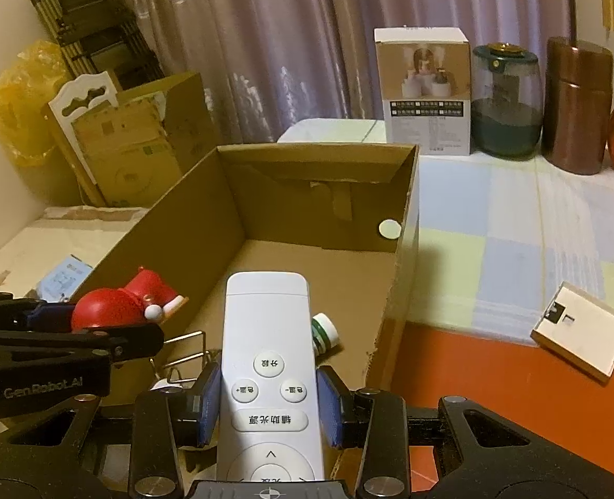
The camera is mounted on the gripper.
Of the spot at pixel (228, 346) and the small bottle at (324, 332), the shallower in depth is the spot at pixel (228, 346).
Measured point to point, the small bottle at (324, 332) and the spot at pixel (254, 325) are 0.173 m apart.
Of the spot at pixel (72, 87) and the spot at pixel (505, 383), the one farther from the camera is the spot at pixel (72, 87).
